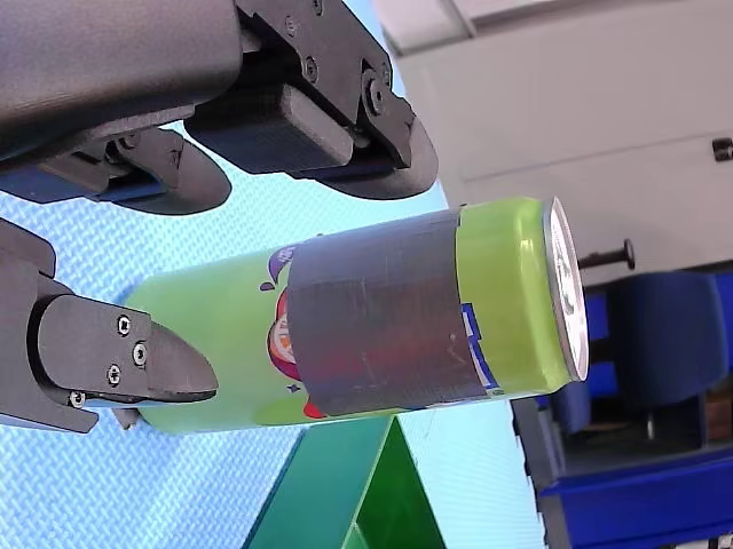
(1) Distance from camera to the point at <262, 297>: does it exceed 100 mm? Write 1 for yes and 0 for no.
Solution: 1
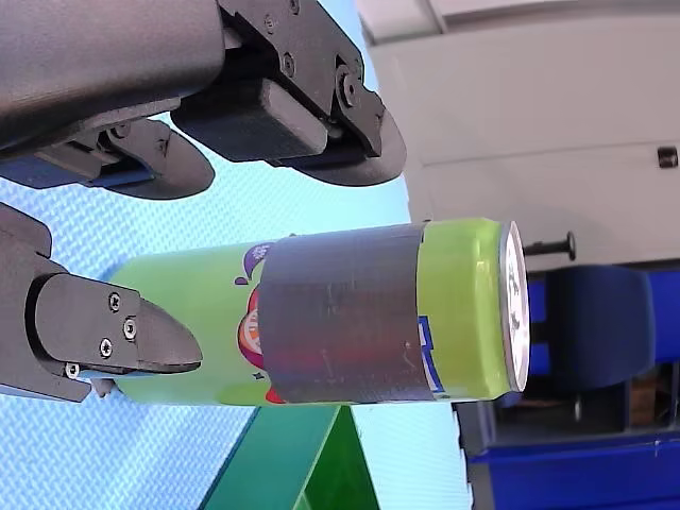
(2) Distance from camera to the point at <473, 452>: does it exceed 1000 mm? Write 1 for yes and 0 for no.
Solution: 1
